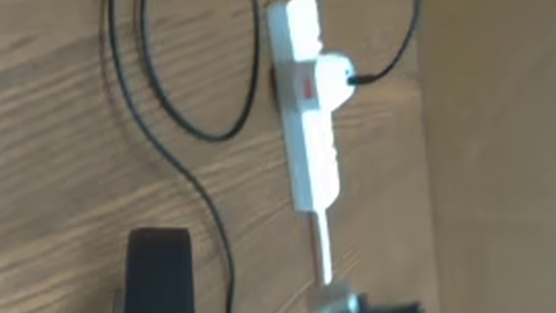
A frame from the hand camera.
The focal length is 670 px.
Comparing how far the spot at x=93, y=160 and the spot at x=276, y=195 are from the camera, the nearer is the spot at x=93, y=160.
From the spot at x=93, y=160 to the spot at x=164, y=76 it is 9.8 centimeters.
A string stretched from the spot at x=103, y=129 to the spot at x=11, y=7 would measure 10.6 centimeters.
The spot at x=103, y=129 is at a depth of 44.1 centimeters.
